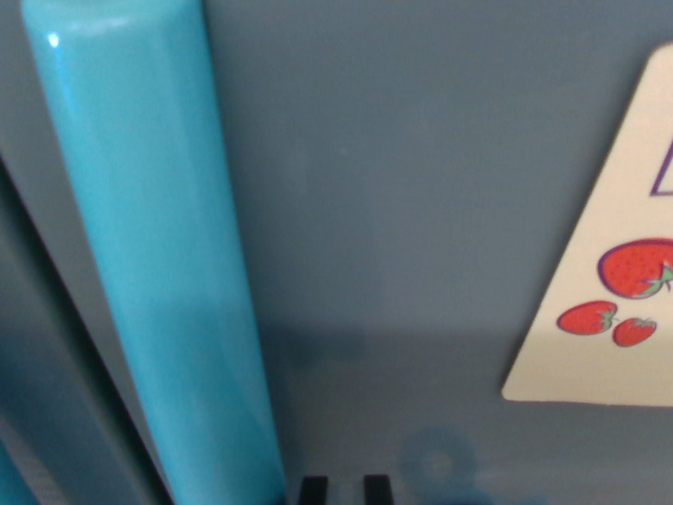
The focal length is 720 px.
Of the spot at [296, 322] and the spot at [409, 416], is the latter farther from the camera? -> yes
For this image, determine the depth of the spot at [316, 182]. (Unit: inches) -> 4.5 inches
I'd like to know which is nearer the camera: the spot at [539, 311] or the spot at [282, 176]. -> the spot at [282, 176]
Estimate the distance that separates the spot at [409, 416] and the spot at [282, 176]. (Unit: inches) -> 2.6 inches
